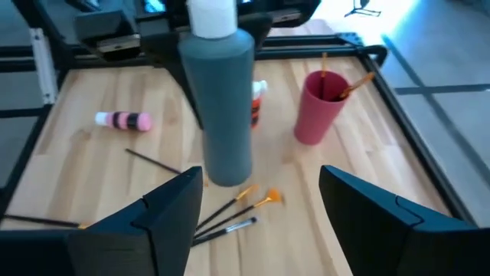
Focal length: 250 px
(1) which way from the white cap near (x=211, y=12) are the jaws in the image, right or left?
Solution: Right
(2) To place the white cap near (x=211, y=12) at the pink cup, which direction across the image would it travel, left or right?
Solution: Right
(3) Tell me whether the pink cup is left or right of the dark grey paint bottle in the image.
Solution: Right
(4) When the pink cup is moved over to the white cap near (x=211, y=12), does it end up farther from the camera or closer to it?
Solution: Closer
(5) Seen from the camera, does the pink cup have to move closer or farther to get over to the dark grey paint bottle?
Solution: Closer
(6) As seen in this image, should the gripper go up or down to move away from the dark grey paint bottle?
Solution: Down
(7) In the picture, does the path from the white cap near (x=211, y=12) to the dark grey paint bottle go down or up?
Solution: Down
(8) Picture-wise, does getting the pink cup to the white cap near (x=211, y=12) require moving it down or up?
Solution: Up
